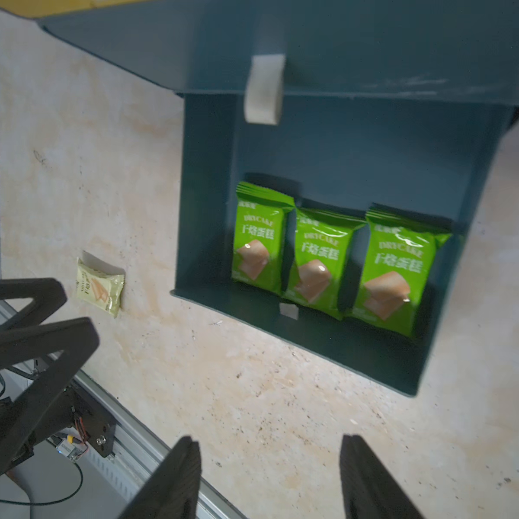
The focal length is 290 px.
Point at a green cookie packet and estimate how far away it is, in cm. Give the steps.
Pixel: (405, 242)
Edges: (375, 325), (410, 220)
Size in pixels = √((410 − 375)² + (325 − 220)²) = 111 px
Actual size ≈ 7.0 cm
Depth = focal length × actual size ÷ size in pixels = 290 × 7.0 ÷ 111 = 18.3 cm
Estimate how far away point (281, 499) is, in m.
0.302
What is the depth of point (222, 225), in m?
0.251
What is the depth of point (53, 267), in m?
0.440
